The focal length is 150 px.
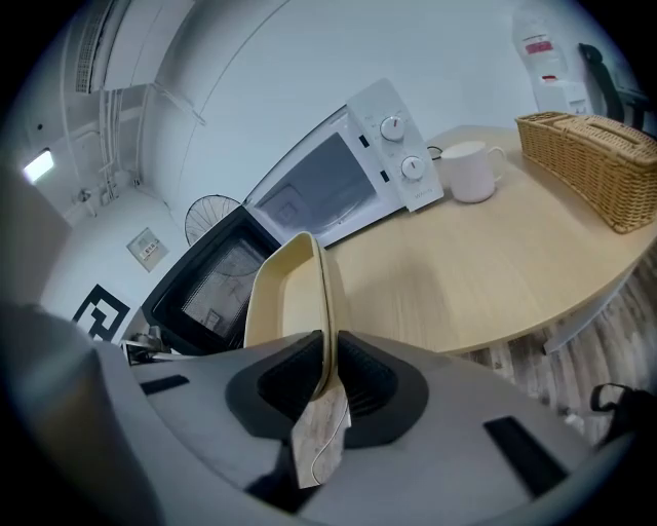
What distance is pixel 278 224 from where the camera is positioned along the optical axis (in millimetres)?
432

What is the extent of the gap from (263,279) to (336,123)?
305 mm

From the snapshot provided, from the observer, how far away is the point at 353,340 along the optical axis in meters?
0.093

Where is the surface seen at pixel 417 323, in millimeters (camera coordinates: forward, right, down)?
(173, 111, 81)

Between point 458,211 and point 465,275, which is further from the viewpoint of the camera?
point 458,211

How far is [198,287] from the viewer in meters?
0.262

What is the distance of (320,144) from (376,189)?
0.494 ft

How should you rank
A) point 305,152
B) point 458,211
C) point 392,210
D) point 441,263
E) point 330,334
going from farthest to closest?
point 392,210, point 305,152, point 458,211, point 441,263, point 330,334

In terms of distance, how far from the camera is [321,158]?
0.293 m

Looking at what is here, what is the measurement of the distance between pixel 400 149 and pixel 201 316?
0.494m

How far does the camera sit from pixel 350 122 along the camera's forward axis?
0.234 meters

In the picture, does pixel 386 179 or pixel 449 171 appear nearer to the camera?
pixel 449 171

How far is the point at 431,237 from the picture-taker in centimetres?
24.5

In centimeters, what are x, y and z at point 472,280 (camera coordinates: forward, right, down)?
(15.5, 18.2, 2.8)

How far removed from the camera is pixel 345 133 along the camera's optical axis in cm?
24.9

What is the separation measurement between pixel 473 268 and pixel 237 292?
1.482ft

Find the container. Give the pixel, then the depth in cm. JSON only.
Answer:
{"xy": [287, 292], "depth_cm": 20.3}

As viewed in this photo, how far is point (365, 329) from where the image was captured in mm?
213
